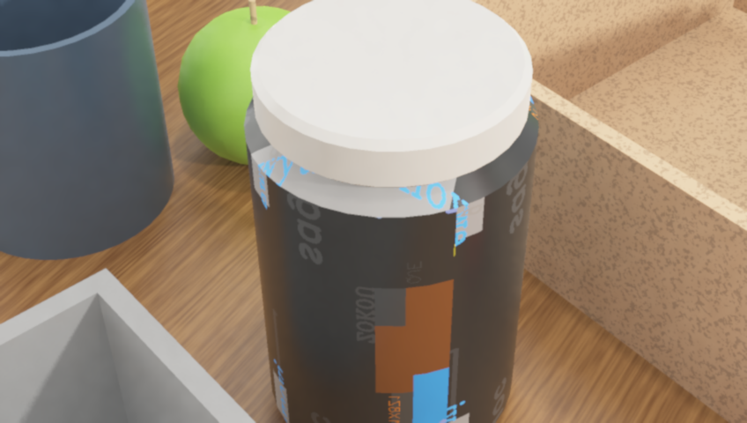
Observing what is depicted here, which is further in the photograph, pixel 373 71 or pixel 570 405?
pixel 570 405

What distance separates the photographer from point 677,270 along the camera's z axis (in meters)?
0.362

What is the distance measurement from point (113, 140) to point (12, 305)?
0.068m

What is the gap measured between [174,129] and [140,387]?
18.3 cm

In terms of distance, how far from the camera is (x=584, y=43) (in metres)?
0.482

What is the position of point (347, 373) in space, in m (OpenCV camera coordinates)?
(-0.007, 0.045, 0.329)

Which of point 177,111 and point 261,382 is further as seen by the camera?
point 177,111

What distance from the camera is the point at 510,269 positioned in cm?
32.3

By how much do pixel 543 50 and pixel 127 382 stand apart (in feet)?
0.720

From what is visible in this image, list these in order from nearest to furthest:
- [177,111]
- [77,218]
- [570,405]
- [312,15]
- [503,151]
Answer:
[503,151] → [312,15] → [570,405] → [77,218] → [177,111]

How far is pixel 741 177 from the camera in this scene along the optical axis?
1.504ft

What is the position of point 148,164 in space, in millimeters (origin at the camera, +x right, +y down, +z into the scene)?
(-82, -17, 432)

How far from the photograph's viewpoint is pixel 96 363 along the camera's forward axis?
0.332 metres

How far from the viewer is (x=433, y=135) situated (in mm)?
278

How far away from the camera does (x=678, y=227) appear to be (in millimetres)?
353

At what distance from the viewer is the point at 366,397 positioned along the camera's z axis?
33.4 cm

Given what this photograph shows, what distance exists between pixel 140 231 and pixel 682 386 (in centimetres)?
20.3
